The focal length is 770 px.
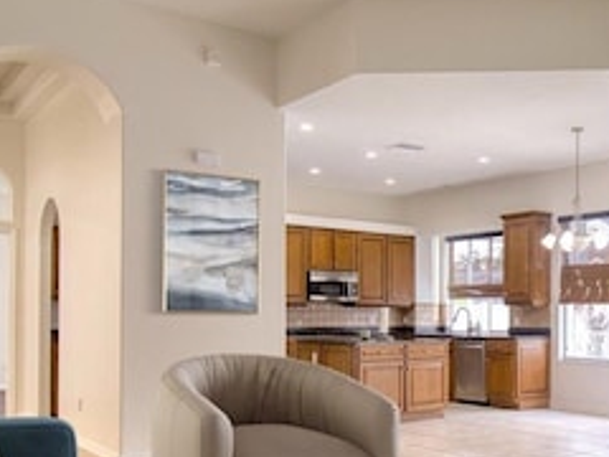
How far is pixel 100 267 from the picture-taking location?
236 inches

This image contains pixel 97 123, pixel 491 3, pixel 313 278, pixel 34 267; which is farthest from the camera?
pixel 313 278

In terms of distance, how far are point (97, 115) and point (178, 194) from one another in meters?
0.99

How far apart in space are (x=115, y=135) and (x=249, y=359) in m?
2.51

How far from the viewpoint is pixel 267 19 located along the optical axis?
19.0 feet

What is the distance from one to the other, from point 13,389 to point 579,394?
5.59 metres

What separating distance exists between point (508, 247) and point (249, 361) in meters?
5.54

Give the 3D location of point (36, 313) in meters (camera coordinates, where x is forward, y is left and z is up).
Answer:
(7.72, 2.33, -0.82)

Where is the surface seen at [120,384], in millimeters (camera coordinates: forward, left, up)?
(5435, 1163, -1052)

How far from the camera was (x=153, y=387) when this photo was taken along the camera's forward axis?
18.0 ft

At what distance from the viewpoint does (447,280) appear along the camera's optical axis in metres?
10.1

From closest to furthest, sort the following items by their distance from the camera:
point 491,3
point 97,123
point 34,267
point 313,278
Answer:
point 491,3, point 97,123, point 34,267, point 313,278

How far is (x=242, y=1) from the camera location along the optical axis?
18.2ft

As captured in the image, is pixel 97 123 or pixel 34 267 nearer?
pixel 97 123

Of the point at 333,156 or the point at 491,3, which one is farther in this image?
the point at 333,156

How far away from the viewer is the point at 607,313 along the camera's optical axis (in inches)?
305

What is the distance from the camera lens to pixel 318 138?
7.13 metres

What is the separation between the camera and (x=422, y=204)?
10259 millimetres

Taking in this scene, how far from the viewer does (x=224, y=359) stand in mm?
3708

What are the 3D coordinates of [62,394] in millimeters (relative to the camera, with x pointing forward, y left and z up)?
(6866, 1915, -1399)

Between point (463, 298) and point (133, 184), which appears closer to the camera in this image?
point (133, 184)

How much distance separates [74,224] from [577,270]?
4.84 metres

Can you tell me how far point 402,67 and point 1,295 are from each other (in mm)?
9468
